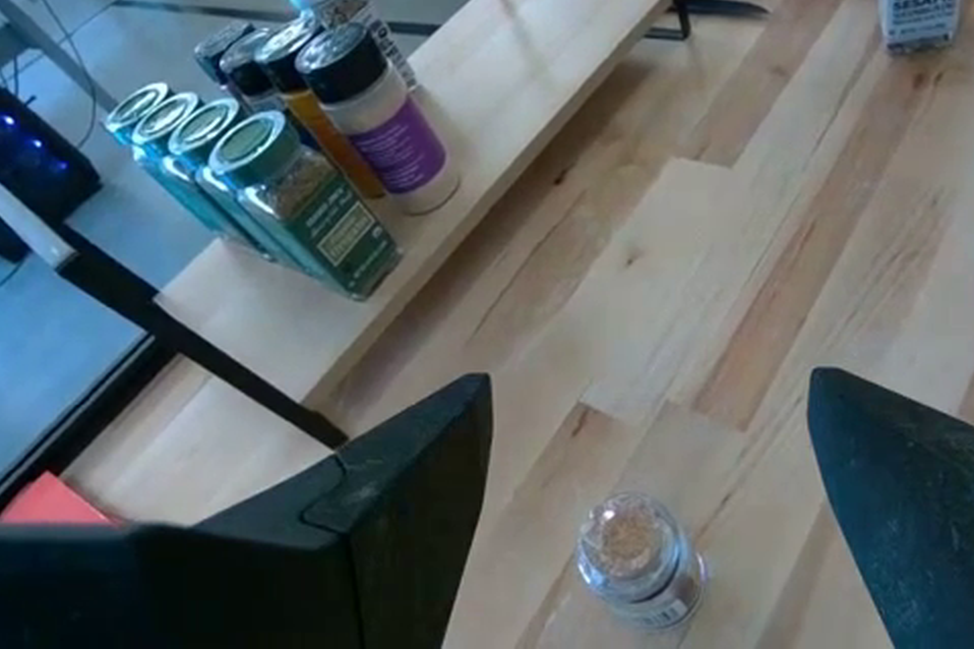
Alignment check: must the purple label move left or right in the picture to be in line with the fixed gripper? right
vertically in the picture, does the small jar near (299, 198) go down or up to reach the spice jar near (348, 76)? up
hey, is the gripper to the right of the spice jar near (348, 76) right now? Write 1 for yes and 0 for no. 1
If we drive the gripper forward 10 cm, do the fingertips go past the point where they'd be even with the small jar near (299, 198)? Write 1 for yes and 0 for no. 0
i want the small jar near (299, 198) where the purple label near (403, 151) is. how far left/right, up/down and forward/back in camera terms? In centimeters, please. right: 4.0 cm, up: 3.4 cm and forward: 5.0 cm
